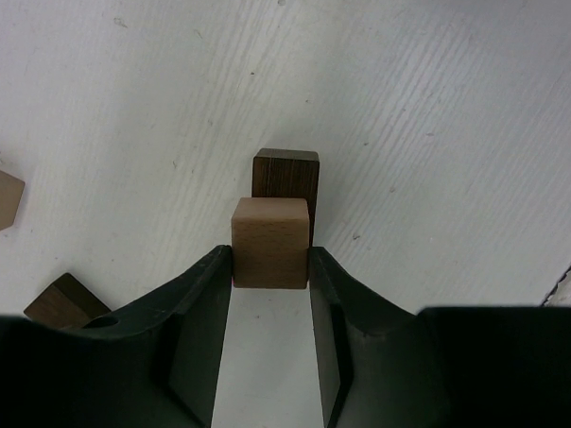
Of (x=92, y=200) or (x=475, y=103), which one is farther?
(x=92, y=200)

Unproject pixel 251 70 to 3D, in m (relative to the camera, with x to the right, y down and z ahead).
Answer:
(-0.017, -0.071, 0.182)

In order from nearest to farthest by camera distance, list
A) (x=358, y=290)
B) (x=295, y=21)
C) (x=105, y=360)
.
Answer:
(x=105, y=360) → (x=358, y=290) → (x=295, y=21)

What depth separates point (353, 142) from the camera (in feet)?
0.621

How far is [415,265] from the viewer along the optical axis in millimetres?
207

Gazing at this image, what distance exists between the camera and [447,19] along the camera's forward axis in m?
0.171

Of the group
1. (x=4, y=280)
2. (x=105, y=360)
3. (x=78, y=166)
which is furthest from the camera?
(x=4, y=280)

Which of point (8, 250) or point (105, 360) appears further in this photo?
point (8, 250)

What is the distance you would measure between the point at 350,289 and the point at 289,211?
55 millimetres

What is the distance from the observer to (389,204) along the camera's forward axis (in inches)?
7.79

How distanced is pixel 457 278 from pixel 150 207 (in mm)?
177

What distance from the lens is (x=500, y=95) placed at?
179mm

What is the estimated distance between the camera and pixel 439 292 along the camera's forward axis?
0.694 ft

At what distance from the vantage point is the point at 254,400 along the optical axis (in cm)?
24.2

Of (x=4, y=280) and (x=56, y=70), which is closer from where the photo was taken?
(x=56, y=70)

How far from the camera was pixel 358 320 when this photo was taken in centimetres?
7.3

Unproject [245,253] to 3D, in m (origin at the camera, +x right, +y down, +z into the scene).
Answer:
(-0.015, 0.015, 0.142)

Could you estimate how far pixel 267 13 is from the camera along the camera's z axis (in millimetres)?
174

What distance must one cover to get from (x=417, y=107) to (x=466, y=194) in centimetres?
5.4

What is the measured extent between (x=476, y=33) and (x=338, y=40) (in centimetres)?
6.5

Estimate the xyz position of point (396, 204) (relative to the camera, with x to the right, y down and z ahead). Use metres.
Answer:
(0.060, -0.005, 0.198)

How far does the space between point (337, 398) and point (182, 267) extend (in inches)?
6.35

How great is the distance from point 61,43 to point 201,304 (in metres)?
0.164
